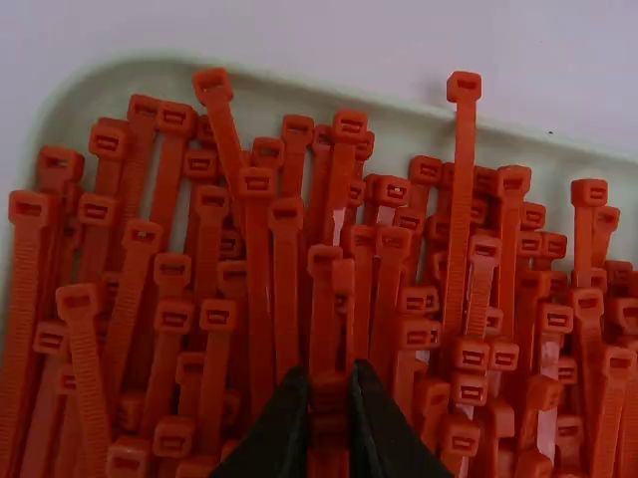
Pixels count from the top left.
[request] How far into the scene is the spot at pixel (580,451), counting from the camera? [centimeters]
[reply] It's 11.1 cm away.
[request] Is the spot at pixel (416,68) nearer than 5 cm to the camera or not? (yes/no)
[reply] no
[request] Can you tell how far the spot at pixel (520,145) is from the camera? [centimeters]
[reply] 12.3 cm from the camera.
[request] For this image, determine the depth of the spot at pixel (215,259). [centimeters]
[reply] That's 10.5 cm.
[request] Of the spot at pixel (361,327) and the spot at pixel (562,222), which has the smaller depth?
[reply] The spot at pixel (361,327) is closer to the camera.
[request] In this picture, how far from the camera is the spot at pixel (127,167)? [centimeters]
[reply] About 10.6 cm.
